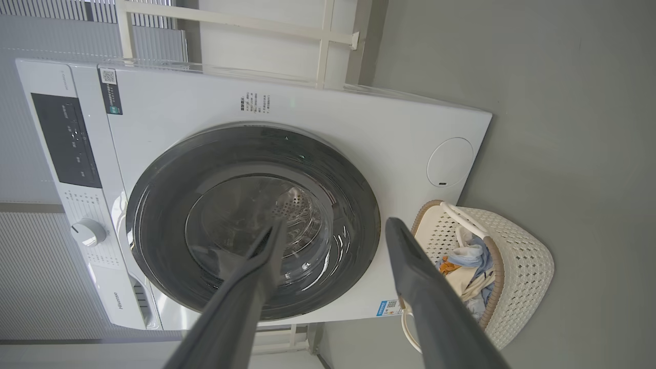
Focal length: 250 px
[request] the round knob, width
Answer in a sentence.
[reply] The round knob is roughly 2.2 in across.
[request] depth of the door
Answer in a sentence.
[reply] From the viewpoint of this photo, the door is 20.9 in away.
